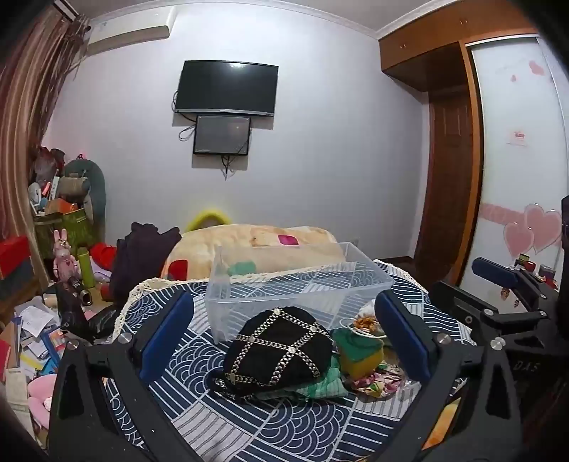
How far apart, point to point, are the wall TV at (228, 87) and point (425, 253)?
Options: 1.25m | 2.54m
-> 2.54m
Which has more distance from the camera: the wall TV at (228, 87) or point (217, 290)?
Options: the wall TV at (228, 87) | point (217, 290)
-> the wall TV at (228, 87)
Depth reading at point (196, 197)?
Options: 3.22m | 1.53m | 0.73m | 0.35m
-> 1.53m
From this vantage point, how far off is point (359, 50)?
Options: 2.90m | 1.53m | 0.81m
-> 1.53m
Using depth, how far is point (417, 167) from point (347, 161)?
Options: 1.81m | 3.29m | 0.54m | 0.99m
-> 0.99m
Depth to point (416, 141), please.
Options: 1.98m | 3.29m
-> 1.98m
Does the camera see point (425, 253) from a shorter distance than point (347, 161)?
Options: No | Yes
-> No
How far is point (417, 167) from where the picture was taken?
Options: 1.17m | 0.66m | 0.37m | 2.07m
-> 2.07m
